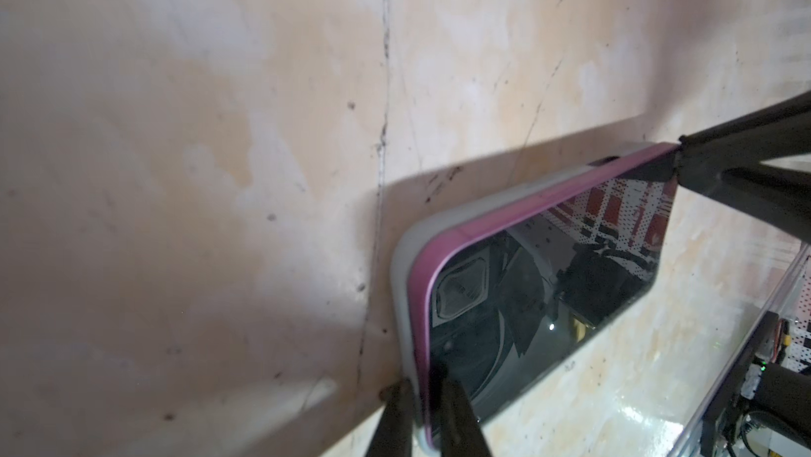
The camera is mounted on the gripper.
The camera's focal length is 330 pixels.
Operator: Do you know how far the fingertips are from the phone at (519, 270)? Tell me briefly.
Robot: Straight-line range from the fingertips to the phone: 4.5 cm.
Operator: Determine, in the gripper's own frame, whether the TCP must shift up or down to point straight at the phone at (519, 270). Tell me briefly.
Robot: It's up in the gripper's frame.
